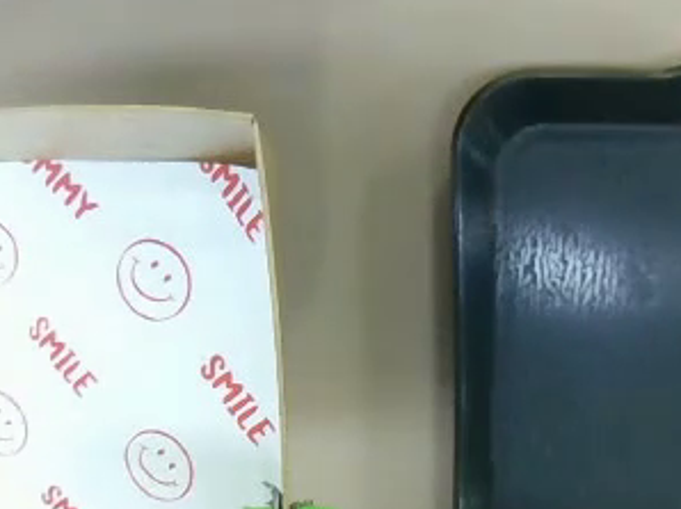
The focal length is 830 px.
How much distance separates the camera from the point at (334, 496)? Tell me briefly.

I'd say 0.355 m.

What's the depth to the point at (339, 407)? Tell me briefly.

It's 0.351 m away.

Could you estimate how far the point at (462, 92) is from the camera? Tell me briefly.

I'd estimate 0.332 m.

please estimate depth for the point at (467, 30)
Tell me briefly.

Estimated at 0.329 m.

